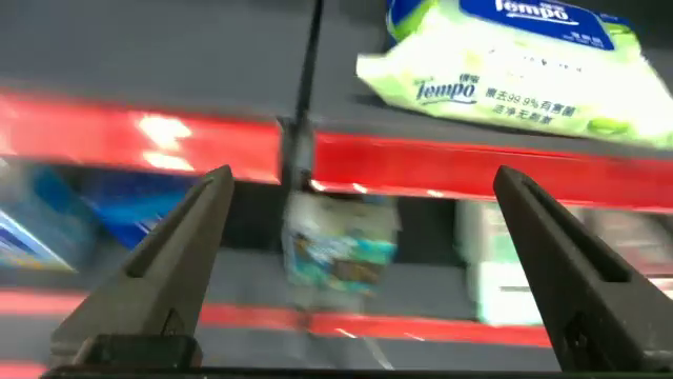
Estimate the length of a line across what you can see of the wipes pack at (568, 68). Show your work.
True size ≈ 16.1 cm
Opposite edges: (394, 44), (662, 82)
Size in the image = sqrt((662 - 394)^2 + (82 - 44)^2) = 271 px
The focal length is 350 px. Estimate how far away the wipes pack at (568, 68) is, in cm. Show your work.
Distance from the camera = focal length * true size / size in the image = 350 * 16.1 / 271 = 20.8 cm
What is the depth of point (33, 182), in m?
0.475
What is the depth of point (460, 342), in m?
0.598
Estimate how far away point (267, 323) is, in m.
0.581
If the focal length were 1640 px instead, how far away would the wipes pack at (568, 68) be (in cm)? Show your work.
Distance from the camera = focal length * true size / size in the image = 1640 * 16.1 / 271 = 97.4 cm
